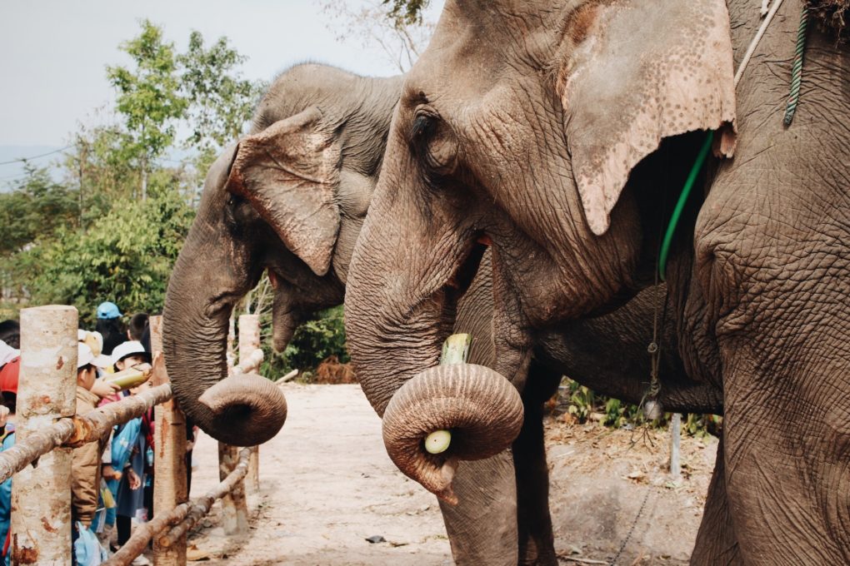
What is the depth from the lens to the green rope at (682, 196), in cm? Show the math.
Edges: (710, 130), (658, 278)
Actual size parallel to the image plane ~ 41.1 cm
Apparent size = sqrt((710 - 658)**2 + (278 - 130)**2) = 157 px
Focal length ~ 960 px
Distance = focal length * actual size / apparent size = 960 * 41.1 / 157 = 251.3 cm
